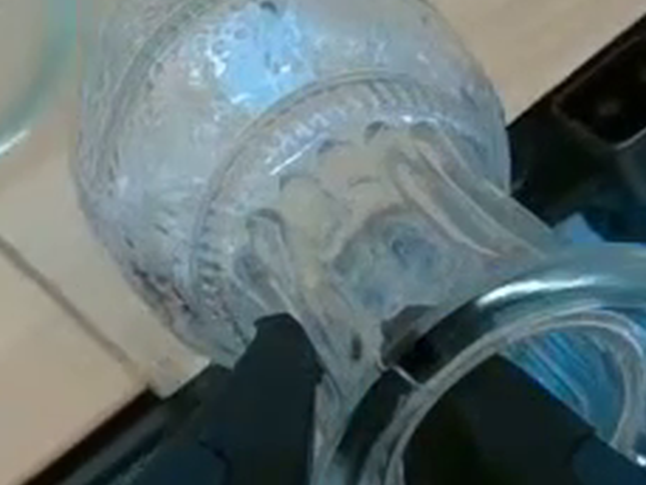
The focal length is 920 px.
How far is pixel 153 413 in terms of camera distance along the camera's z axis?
343 mm

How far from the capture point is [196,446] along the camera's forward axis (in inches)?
2.83

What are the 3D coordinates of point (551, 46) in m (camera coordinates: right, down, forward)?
(0.069, -0.060, 0.281)

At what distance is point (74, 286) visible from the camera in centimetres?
27.3

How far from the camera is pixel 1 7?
0.233 meters

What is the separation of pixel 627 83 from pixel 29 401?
23.9cm

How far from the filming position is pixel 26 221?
10.24 inches

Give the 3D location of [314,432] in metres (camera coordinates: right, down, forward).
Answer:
(-0.001, 0.018, 0.087)

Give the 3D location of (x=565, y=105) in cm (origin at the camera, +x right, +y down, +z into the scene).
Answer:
(8.2, -4.7, 31.6)

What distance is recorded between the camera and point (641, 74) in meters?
0.306

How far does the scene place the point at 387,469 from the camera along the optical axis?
97mm

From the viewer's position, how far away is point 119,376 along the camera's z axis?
340 millimetres

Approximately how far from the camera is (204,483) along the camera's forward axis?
6.6 cm
